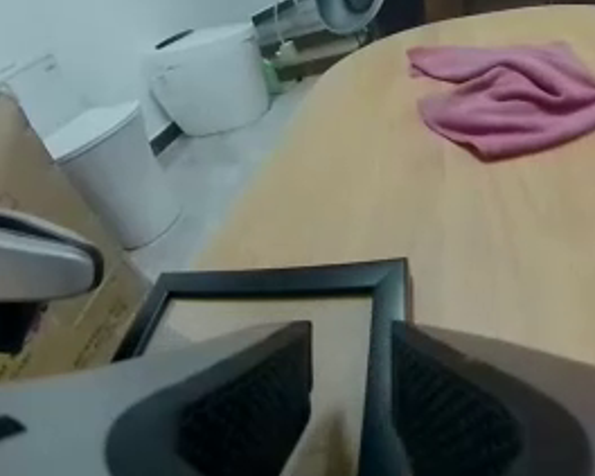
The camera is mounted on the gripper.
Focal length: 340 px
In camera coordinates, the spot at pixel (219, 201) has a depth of 119.6 centimetres.
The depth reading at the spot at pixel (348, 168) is 25.2 centimetres.
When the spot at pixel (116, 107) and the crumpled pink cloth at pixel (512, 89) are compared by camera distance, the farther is the spot at pixel (116, 107).
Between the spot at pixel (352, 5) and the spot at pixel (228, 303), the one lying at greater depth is the spot at pixel (352, 5).
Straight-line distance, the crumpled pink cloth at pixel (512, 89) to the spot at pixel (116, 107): 122.2 centimetres.
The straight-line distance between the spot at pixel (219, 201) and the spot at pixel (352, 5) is 79.7 centimetres.
